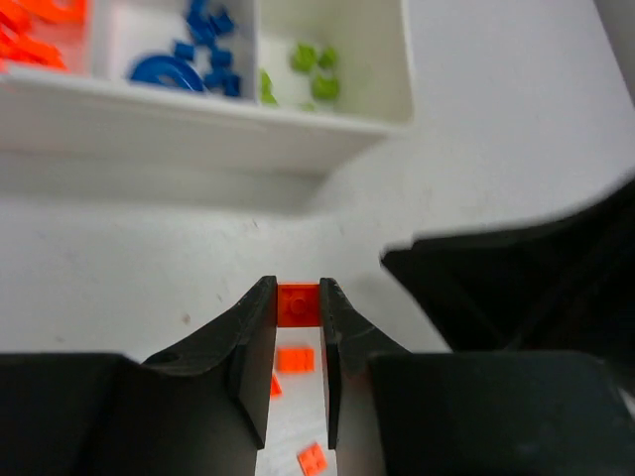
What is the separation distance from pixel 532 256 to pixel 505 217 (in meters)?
0.227

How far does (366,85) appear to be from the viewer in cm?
27.3

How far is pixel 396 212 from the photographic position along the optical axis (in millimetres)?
320

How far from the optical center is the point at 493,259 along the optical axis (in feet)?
0.558

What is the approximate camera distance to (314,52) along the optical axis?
0.302 metres

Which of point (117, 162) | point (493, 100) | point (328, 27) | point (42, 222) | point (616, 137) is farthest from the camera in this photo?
point (616, 137)

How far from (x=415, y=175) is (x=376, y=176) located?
0.038 metres

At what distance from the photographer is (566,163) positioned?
0.410m

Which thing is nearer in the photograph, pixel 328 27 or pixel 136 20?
pixel 136 20

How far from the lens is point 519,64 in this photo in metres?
0.414

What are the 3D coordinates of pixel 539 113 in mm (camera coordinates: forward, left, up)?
(410, -234, 139)

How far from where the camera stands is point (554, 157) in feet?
1.328

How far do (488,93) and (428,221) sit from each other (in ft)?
0.538

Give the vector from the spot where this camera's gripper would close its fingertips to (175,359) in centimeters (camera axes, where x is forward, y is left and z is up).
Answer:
(-7.7, 2.1, -0.5)

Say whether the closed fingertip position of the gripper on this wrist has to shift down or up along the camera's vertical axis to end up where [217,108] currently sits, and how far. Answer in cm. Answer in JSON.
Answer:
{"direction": "up", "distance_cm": 8.0}

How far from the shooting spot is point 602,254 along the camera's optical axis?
133mm

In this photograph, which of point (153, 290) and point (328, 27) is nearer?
point (153, 290)

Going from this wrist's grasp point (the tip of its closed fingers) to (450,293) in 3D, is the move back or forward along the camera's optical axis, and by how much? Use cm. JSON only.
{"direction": "forward", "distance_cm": 4.0}

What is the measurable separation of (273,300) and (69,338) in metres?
0.168

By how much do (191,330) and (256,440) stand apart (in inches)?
6.83

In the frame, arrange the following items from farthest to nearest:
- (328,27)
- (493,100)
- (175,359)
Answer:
(493,100)
(328,27)
(175,359)

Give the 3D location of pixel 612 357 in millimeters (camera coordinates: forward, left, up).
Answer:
(139, -106, -41)

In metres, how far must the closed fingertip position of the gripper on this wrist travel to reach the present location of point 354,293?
0.149

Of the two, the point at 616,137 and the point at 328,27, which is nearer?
the point at 328,27

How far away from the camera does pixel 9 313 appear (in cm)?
21.5

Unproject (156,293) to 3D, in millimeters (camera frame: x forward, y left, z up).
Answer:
(244, 103, -31)

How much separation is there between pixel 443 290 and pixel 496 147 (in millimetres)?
246
